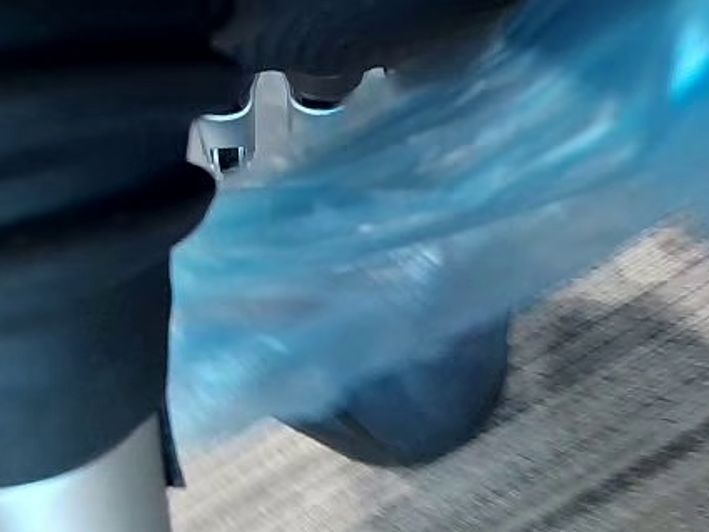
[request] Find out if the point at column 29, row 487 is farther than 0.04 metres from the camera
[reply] Yep
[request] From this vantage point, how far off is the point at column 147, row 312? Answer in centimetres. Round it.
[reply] Approximately 6 centimetres
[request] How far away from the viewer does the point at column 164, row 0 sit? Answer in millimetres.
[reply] Approximately 46 millimetres
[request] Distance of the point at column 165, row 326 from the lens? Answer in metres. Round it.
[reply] Approximately 0.07 metres
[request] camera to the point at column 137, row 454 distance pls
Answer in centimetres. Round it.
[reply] Approximately 6 centimetres
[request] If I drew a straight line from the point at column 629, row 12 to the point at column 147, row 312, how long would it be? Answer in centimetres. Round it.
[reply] Approximately 8 centimetres
